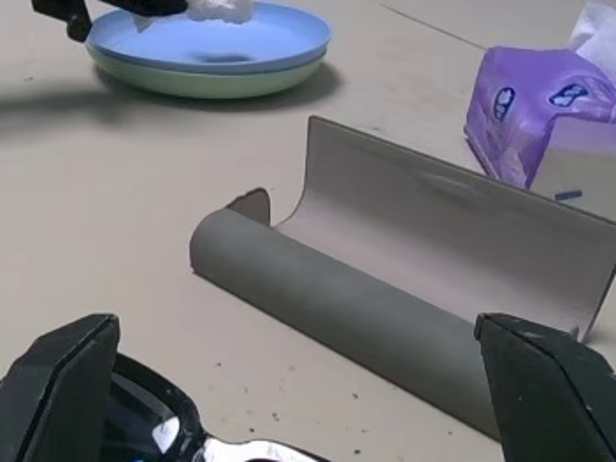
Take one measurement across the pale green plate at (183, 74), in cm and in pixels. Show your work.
Real span ≈ 14.2 cm
Endpoints: (105, 71), (303, 80)
Span in pixels = √((303 − 105)² + (80 − 71)²) = 198 px
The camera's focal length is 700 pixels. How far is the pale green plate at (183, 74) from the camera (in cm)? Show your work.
Distance = focal length × real span ÷ span in pixels = 700 × 14.2 ÷ 198 = 50.2 cm
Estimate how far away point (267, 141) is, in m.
0.438
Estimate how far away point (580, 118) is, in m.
0.340
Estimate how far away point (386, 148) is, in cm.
31.5
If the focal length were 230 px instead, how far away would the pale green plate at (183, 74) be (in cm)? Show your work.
Distance = focal length × real span ÷ span in pixels = 230 × 14.2 ÷ 198 = 16.5 cm
